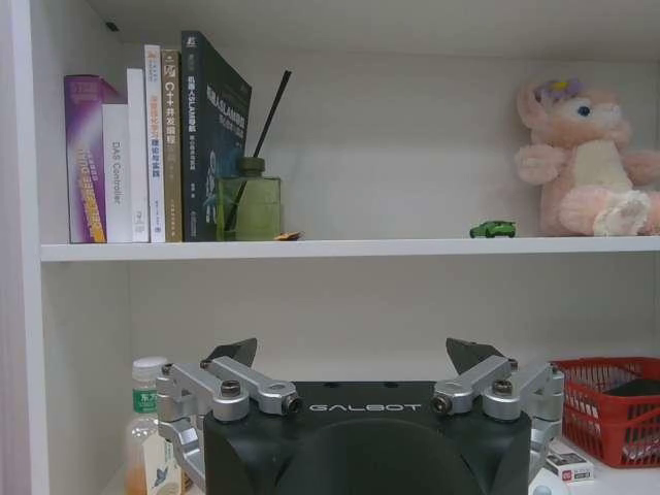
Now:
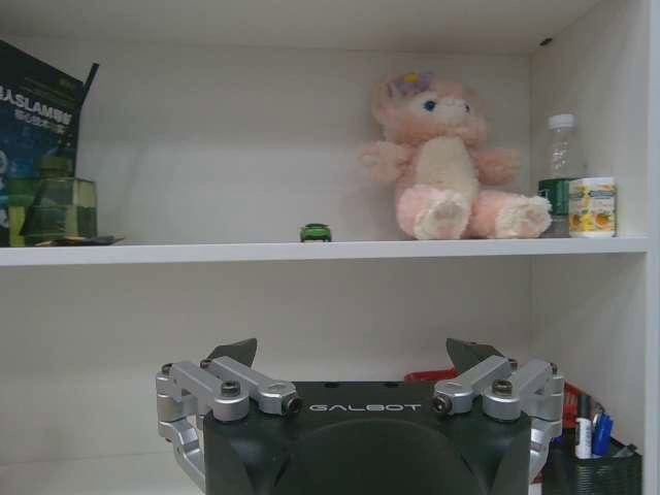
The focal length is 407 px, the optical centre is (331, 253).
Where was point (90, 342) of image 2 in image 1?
[252, 332]
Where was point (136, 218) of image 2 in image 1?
[296, 215]
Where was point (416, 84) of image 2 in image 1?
[566, 90]
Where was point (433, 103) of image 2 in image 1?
[588, 109]
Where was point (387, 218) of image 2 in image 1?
[527, 215]
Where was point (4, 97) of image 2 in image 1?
[215, 103]
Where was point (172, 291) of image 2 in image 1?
[328, 284]
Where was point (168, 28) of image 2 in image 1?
[339, 37]
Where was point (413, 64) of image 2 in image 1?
[550, 71]
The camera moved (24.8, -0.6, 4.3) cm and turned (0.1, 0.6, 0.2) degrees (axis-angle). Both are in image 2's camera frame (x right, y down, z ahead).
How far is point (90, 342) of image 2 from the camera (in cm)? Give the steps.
Same point in image 1: (252, 332)
Lens distortion: small
Corrected for the turn = (252, 332) rotated by (-0.1, -0.6, -0.2) degrees = (248, 333)
Disparity in x = 248 − 90 = 158 px
Pixels from centre = 248 − 331 = -83 px
Depth = (focal length × move right − pixels from centre × move ahead) / disparity = (407 × 24.8 − (-83) × 4.3) / 158 = (10093.6 − (-356.9)) / 158 = 10450.5 / 158 = 66.1 cm
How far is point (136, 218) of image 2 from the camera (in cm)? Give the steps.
Same point in image 1: (296, 215)
Lens distortion: small
Corrected for the turn = (296, 215) rotated by (-0.1, -0.6, -0.2) degrees = (292, 216)
Disparity in x = 292 − 136 = 156 px
Pixels from centre = 292 − 331 = -39 px
Depth = (focal length × move right − pixels from centre × move ahead) / disparity = (407 × 24.8 − (-39) × 4.3) / 156 = (10093.6 − (-167.7)) / 156 = 10261.3 / 156 = 65.8 cm
